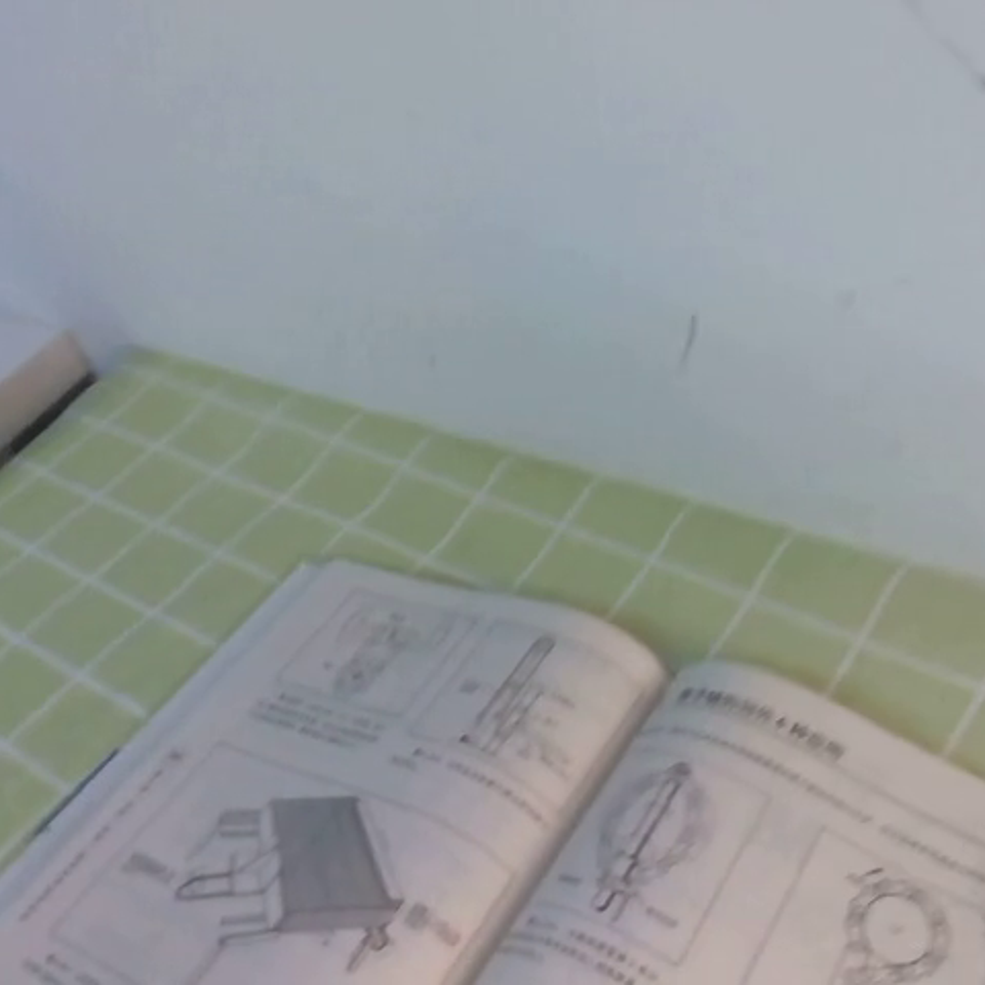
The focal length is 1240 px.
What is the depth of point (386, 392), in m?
0.569
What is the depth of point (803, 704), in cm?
42.6
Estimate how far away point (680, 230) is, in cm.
39.6
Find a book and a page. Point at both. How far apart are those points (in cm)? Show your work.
Book: at (419, 780), depth ≈ 41.3 cm
Page: at (764, 842), depth ≈ 39.0 cm
Offset in the image plane ≈ 11.2 cm
Depth offset = 41.3 - 39.0 = 2.3 cm
Distance = sqrt(offset in the image plane^2 + depth offset^2) = sqrt(11.2^2 + 2.3^2) = 11.4 cm
